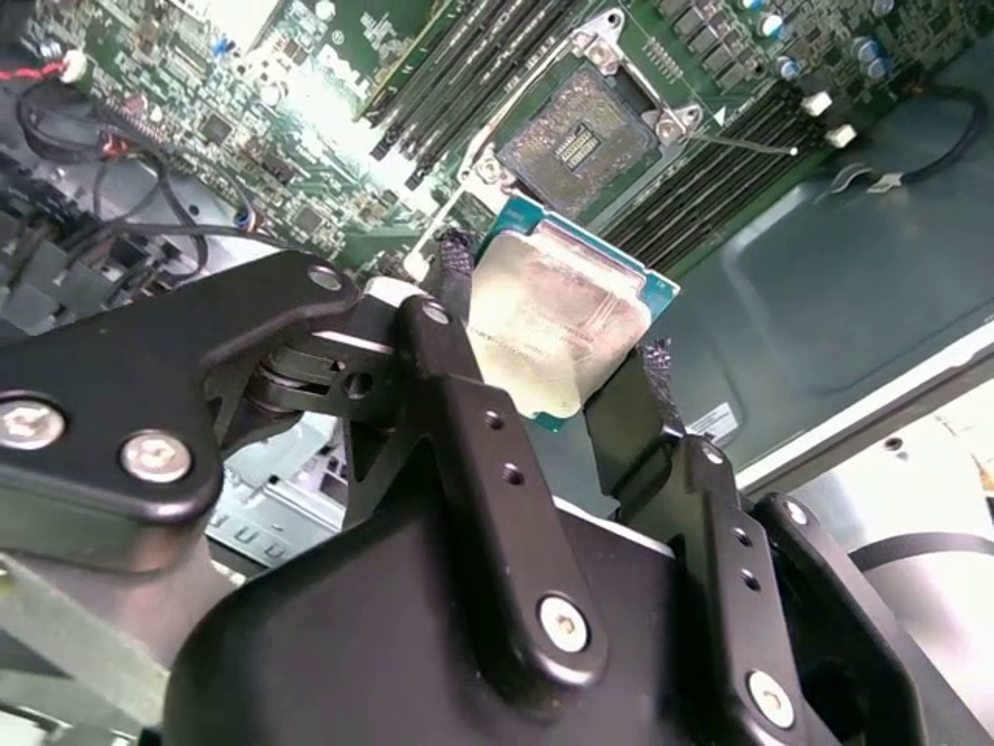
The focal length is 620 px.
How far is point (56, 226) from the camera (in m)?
0.253
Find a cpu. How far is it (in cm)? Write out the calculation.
Position in the image: (567, 345)
Endpoints: (473, 273), (622, 362)
Span in pixels = √((622 - 473)² + (362 - 273)²) = 174 px
Real span ≈ 4.1 cm
Depth = focal length × real span / span in pixels = 620 × 4.1 / 174 = 14.6 cm
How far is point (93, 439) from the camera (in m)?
0.060
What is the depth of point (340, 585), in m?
0.062
